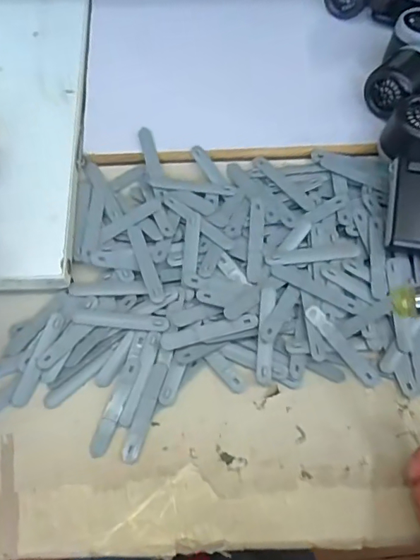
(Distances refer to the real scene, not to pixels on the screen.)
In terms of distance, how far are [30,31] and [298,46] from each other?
1.111 feet

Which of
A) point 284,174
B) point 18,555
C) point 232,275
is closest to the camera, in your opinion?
point 18,555

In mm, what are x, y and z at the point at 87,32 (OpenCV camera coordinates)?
(-155, -306, 592)

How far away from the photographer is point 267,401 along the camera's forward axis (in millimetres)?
415

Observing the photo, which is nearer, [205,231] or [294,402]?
[294,402]

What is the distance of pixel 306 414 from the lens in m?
0.41

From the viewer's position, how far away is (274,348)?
1.419 ft

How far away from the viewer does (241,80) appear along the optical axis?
0.62 metres

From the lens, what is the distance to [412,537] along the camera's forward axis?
364 millimetres

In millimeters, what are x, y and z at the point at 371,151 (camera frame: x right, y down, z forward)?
(180, -141, 530)

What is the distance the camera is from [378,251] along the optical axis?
0.47 m

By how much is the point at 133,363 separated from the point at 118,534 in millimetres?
153

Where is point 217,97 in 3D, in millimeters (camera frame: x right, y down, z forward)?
(8, -233, 611)

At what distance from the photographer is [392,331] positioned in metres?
0.44

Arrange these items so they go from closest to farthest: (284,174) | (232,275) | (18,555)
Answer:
(18,555), (232,275), (284,174)

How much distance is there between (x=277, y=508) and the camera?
0.37 meters

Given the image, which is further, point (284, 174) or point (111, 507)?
point (284, 174)

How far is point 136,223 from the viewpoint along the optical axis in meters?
0.48

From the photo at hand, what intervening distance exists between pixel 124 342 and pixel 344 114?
38.3 centimetres

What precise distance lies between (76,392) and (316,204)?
12.43 inches

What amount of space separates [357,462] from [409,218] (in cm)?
24.5

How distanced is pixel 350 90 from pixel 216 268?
0.972ft

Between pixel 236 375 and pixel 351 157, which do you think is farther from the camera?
pixel 351 157
